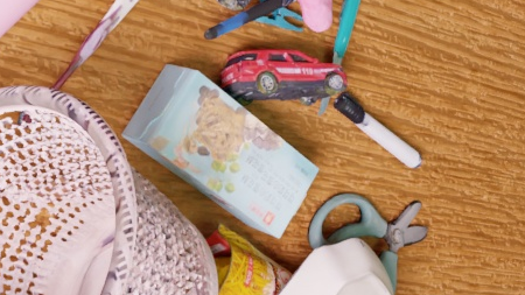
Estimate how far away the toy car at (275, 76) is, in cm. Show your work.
Edges: (220, 74), (346, 79)
Actual span ≈ 11.3 cm
Apparent span = √((346 − 220)² + (79 − 74)²) = 126 px
Focal length ≈ 1070 px
Depth = focal length × actual span / apparent span = 1070 × 11.3 / 126 = 96.0 cm
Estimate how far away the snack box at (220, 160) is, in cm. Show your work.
Edges: (145, 95), (300, 205)
Actual span ≈ 16.4 cm
Apparent span = √((300 − 145)² + (205 − 95)²) = 190 px
Depth = focal length × actual span / apparent span = 1070 × 16.4 / 190 = 92.4 cm
